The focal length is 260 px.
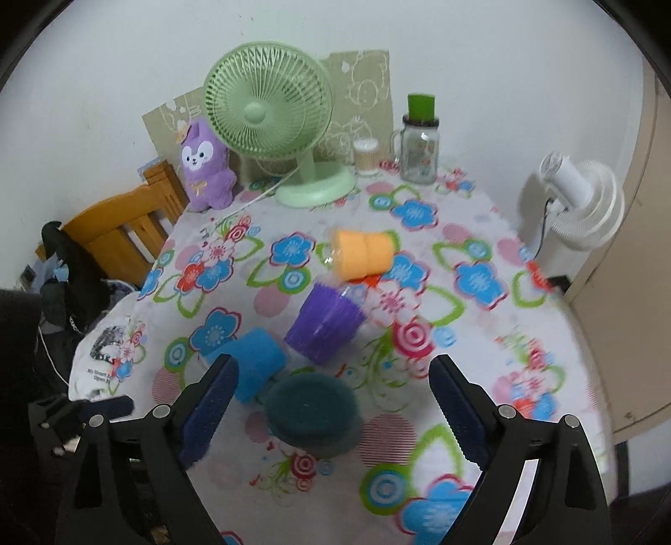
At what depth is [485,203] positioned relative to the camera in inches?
16.87

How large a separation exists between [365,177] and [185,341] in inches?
18.72

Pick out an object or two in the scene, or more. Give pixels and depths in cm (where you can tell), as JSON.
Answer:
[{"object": "purple plush toy", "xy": [205, 163], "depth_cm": 46.5}, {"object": "white fan", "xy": [582, 201]}, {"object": "green desk fan", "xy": [289, 126], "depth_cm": 32.3}, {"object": "teal cup", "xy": [312, 412], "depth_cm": 15.0}, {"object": "green lid", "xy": [421, 107], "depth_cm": 36.7}, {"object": "small container", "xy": [365, 155], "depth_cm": 49.7}]

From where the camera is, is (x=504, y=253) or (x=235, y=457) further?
(x=504, y=253)

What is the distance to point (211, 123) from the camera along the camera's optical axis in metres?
0.34

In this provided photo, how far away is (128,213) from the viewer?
22.53 inches

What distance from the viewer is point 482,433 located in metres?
0.06

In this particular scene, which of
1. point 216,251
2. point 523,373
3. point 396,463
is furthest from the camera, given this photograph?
point 216,251

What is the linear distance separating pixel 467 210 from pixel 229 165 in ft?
1.81

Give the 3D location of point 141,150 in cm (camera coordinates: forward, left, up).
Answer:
(47.6, 51.8, 36.7)

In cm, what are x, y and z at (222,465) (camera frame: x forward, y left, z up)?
(21.5, 12.2, -19.7)

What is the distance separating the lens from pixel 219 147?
1.521 feet

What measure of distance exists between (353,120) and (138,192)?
597 mm

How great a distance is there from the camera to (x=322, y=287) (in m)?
0.27

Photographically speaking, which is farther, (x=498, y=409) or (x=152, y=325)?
(x=152, y=325)

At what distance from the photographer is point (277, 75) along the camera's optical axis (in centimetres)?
25.2

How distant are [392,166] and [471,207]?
8.86 inches

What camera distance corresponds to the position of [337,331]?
0.25 meters
